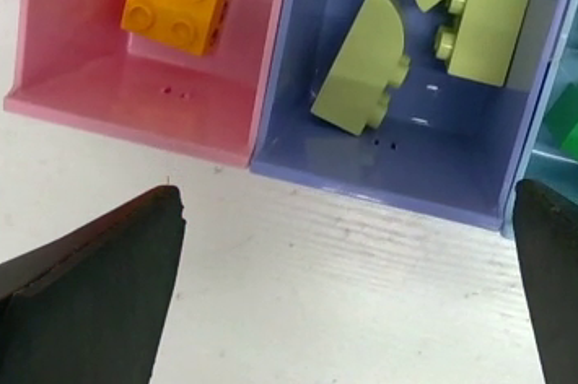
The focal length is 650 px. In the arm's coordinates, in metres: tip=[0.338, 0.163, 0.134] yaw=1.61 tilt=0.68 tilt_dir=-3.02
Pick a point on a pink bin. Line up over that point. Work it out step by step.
Pink bin: at (93, 77)
Where the gripper would land: (369, 131)
Offset right in the image ≈ -0.092 m
Offset up in the image ≈ 0.020 m
Image right, in the arm's axes = (cos(yaw), sin(yaw)) = (cos(1.61), sin(1.61)) = (-0.039, 0.999)
Image up, in the arm's axes = (-sin(yaw), cos(yaw)) = (-0.999, -0.039)
Move = offset right × image right + offset up × image up = -0.092 × (-0.039, 0.999) + 0.020 × (-0.999, -0.039) = (-0.016, -0.093) m
Goal = tip + move = (0.338, 0.163) + (-0.016, -0.093) = (0.322, 0.070) m
Length of the move = √((-0.016)² + (-0.093)²) = 0.094 m
Lined up before moving (within 0.02 m)? 0.094 ≥ 0.02, so no
